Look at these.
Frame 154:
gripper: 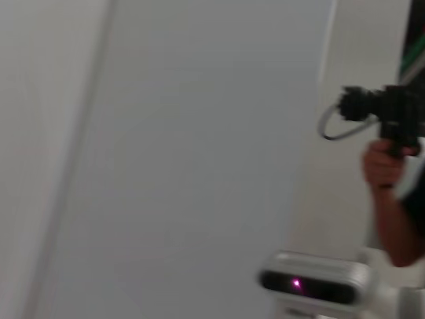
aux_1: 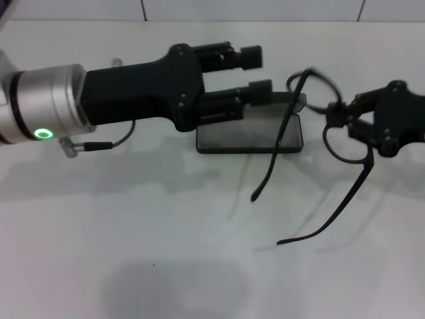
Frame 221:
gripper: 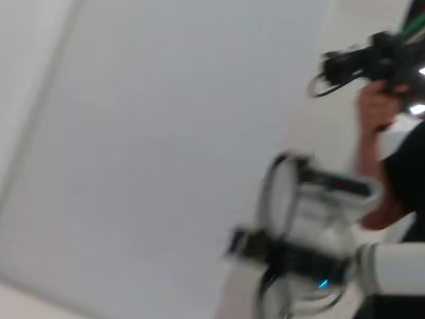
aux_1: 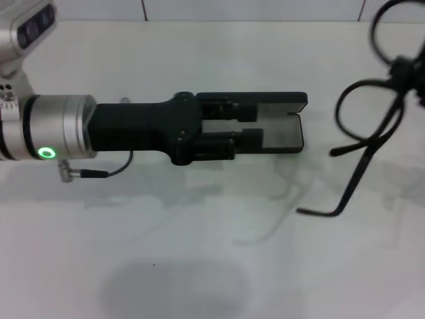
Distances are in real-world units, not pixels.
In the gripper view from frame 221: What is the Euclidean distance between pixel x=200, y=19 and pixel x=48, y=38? 22.7 centimeters
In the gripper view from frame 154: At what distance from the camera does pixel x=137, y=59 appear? 76.5 centimeters
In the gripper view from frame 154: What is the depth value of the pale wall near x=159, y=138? 75.0 centimeters
